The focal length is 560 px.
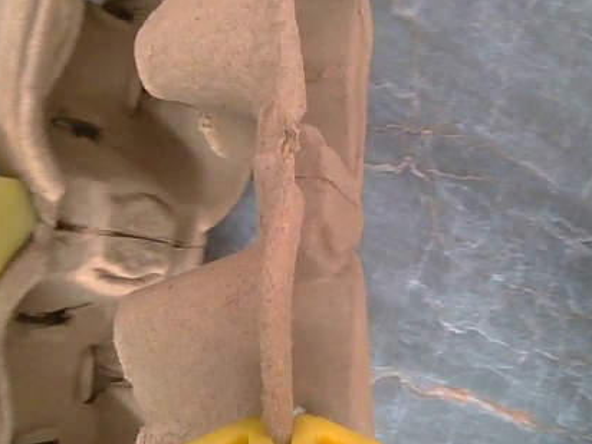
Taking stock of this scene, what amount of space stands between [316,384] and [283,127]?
0.146 feet

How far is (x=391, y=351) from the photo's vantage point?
9.92 inches

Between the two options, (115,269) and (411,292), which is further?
(411,292)

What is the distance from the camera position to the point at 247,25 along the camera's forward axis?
3.93 inches

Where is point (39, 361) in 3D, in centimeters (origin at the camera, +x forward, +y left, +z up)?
(15.5, 7.2, -3.9)

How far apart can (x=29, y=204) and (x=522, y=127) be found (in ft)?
0.691

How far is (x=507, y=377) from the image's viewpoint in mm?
259

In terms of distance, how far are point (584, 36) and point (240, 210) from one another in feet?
0.581

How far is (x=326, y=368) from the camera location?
9.9 centimetres

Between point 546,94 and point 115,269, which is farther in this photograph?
point 546,94

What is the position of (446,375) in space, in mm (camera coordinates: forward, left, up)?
(255, -68, -70)

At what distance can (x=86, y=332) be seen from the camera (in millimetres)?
164

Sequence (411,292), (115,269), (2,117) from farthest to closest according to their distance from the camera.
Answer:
(411,292) > (115,269) > (2,117)

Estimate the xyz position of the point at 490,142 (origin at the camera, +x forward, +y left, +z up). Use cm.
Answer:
(25.6, -8.8, 3.6)

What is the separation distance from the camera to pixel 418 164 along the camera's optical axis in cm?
25.2

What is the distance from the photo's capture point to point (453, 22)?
253 millimetres

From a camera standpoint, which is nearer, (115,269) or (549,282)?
(115,269)

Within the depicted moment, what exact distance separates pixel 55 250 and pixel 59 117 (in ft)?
0.126

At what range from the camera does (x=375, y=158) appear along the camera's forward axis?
0.250 metres

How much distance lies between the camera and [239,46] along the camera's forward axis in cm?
10.1

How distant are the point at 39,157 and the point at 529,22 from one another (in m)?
0.220

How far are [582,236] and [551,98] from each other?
0.066m

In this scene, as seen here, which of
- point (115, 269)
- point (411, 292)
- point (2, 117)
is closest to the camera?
point (2, 117)
